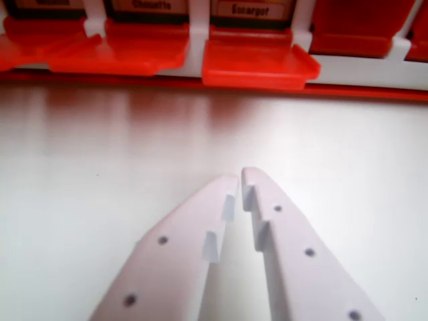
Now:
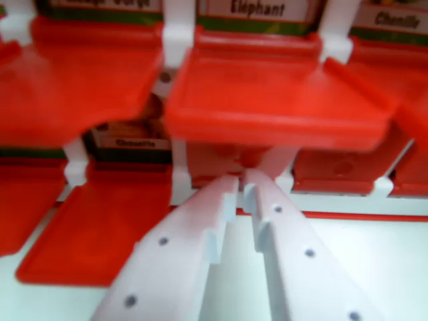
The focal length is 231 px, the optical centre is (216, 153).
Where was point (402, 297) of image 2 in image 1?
[418, 179]
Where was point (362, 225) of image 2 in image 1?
[377, 108]
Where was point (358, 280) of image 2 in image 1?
[371, 161]
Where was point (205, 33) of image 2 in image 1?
moved
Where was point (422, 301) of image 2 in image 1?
out of view
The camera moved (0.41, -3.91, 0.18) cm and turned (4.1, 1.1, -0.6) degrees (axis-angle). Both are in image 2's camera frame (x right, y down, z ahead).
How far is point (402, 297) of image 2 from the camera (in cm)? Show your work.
Same point in image 1: (418, 179)
Lens distortion: small
With the camera's turn undone = (418, 179) rotated by (-4.1, -1.1, 0.6) degrees = (412, 197)
Disparity in y = 197 − 297 = -100 px
Pixels from centre = 197 − 153 = 44 px
Depth = (focal length × move down − pixels from centre × move ahead) ÷ disparity = (231 × (-3.91) − 44 × 0.18) ÷ (-100) = (-903.21 − 7.92) ÷ (-100) = -911.13 ÷ (-100) = 9.1 cm
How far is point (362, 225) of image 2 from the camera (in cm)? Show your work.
Same point in image 1: (377, 108)
Lens distortion: small
With the camera's turn undone = (377, 108) rotated by (-4.1, -1.1, 0.6) degrees = (369, 127)
Disparity in y = 127 − 225 = -98 px
Pixels from centre = 127 − 153 = -26 px
Depth = (focal length × move down − pixels from centre × move ahead) ÷ disparity = (231 × (-3.91) − (-26) × 0.18) ÷ (-98) = (-903.21 − (-4.68)) ÷ (-98) = -898.53 ÷ (-98) = 9.2 cm
